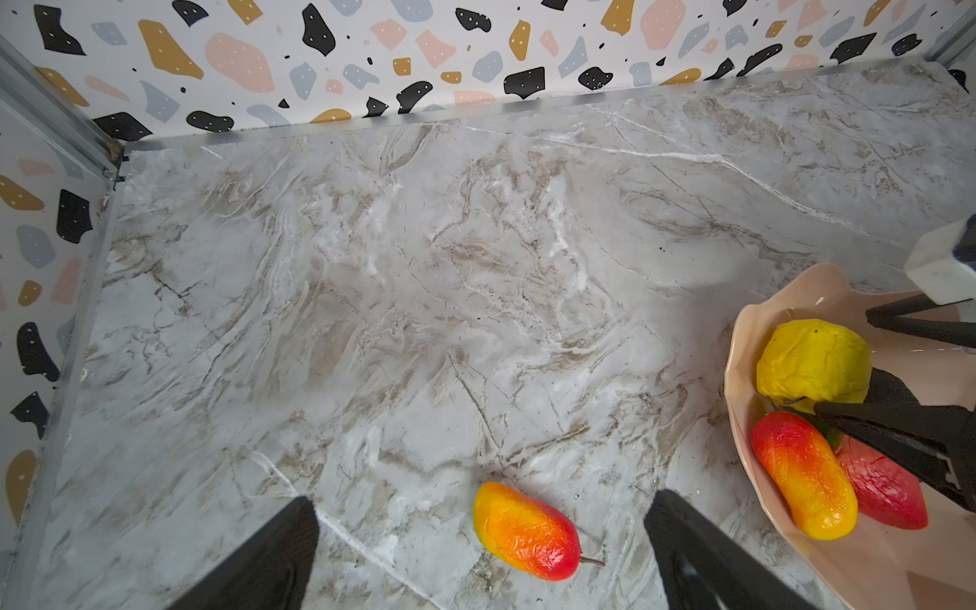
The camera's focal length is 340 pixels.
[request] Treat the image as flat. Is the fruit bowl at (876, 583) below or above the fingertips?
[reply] In the image, the fruit bowl at (876, 583) is below the fingertips.
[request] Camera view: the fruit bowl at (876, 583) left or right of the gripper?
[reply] The fruit bowl at (876, 583)? right.
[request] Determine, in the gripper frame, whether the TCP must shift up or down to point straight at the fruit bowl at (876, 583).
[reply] Move the gripper down.
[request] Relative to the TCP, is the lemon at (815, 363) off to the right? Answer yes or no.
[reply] yes
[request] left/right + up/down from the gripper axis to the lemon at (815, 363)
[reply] You'd move 248 mm to the right and 53 mm down.
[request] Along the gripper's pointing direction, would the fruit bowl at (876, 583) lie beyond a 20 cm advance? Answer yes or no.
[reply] no
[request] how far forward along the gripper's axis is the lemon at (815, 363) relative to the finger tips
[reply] Roughly 148 mm ahead of the tips.
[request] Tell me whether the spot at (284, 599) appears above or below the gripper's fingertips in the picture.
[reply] In the picture, the spot at (284, 599) is below the gripper's fingertips.
